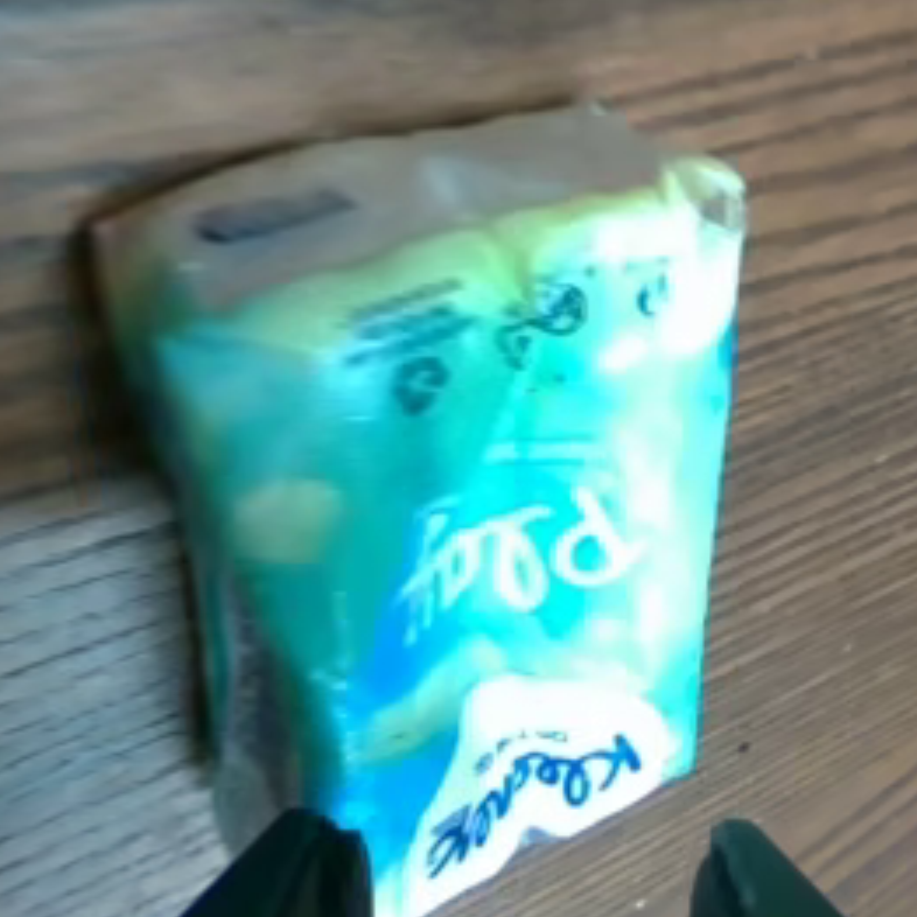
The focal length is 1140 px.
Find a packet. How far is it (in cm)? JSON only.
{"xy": [425, 309], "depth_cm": 8.5}
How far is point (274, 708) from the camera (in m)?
0.099
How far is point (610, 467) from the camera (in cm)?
10.1
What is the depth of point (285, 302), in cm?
8.1
